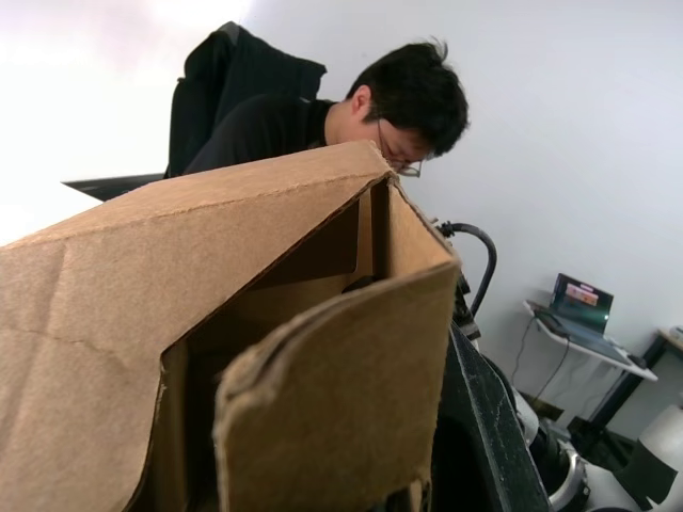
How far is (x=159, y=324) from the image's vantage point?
0.055 m

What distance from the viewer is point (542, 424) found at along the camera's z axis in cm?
32.1

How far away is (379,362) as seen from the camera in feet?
0.182

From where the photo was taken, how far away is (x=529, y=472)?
63 millimetres

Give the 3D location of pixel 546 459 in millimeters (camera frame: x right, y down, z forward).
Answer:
(154, 153, 310)

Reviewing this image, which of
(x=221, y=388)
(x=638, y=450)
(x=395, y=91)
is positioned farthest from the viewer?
(x=395, y=91)

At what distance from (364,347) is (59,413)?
41mm

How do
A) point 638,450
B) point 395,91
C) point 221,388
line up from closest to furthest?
point 221,388, point 638,450, point 395,91

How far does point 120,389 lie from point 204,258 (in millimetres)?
20

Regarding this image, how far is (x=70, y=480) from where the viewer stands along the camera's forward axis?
53 mm

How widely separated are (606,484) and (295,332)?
15.10 inches

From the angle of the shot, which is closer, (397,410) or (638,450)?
(397,410)

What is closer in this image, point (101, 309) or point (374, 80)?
point (101, 309)

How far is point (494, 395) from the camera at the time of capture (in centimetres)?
6.8

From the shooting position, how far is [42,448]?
0.177 feet

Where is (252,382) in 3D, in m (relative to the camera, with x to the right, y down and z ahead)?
(-0.011, 0.015, 0.050)

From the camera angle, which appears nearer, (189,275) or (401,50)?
(189,275)

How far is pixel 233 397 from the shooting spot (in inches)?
1.92

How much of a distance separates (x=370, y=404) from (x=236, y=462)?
18mm

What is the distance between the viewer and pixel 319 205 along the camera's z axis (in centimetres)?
6.0

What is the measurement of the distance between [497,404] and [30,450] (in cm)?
6.7

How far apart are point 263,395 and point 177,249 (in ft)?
0.075

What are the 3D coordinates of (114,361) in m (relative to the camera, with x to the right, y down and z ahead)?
(-0.030, 0.014, 0.054)
